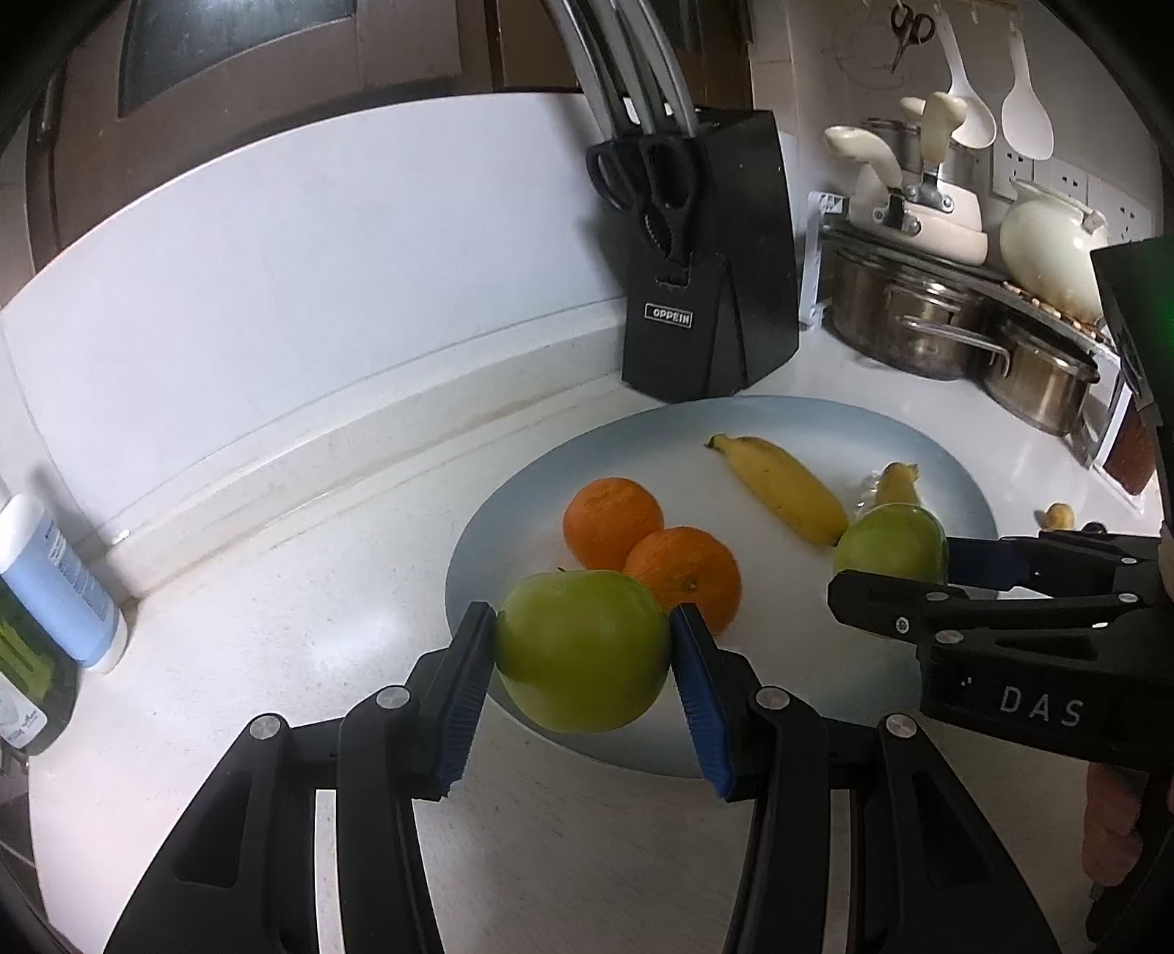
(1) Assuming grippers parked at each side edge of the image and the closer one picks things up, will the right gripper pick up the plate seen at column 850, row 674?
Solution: Yes
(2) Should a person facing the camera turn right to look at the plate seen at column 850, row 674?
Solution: No
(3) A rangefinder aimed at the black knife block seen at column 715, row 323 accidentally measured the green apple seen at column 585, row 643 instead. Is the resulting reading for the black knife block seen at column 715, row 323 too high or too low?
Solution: Too low
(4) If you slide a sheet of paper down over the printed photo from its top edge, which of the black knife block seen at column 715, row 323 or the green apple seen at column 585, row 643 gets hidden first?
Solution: The black knife block
